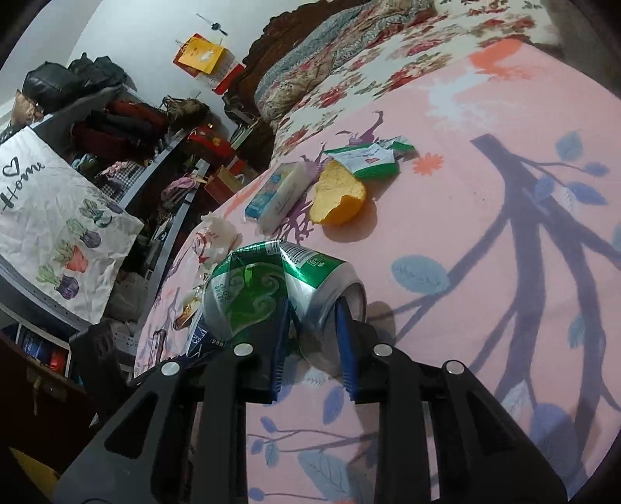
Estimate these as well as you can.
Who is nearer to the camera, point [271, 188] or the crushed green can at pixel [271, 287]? crushed green can at pixel [271, 287]
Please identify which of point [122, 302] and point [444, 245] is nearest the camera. point [444, 245]
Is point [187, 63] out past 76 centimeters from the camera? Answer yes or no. Yes
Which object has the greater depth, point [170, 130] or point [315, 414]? point [170, 130]
